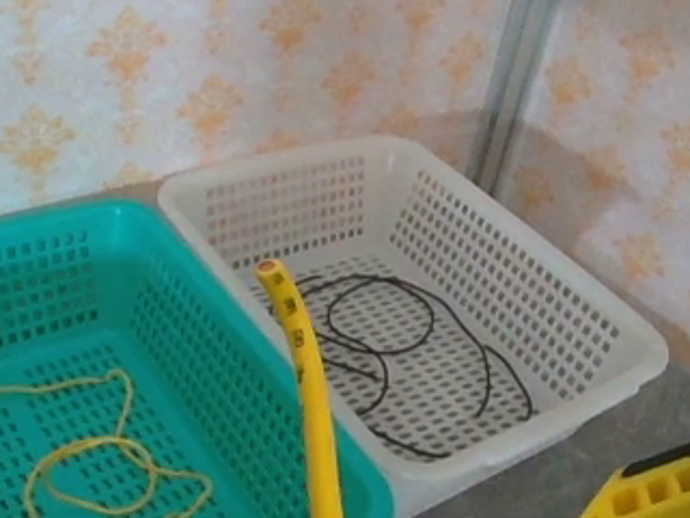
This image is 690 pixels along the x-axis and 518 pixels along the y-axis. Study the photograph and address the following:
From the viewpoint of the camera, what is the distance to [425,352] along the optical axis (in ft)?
2.342

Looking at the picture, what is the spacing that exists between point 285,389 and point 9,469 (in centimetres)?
20.0

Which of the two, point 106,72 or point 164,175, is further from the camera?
point 164,175

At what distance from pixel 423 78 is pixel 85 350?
0.408 metres

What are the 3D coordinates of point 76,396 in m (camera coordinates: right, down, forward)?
(-0.197, 0.101, 0.622)

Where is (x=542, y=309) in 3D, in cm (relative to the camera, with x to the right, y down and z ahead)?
(16.1, 4.2, 69.0)

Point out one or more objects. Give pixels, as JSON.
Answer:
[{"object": "yellow cable", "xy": [315, 430]}]

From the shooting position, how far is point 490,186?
0.944 meters

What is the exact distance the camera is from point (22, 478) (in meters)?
0.560

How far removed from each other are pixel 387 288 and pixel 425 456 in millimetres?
197

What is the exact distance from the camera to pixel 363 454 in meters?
0.486

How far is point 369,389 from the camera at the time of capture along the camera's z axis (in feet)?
2.197

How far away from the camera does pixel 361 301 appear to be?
2.485ft

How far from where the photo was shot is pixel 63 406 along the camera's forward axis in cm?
61.3

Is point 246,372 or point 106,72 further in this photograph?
point 106,72

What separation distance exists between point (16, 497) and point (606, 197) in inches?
23.85

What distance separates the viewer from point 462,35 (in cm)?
82.8

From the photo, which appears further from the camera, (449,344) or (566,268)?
(449,344)
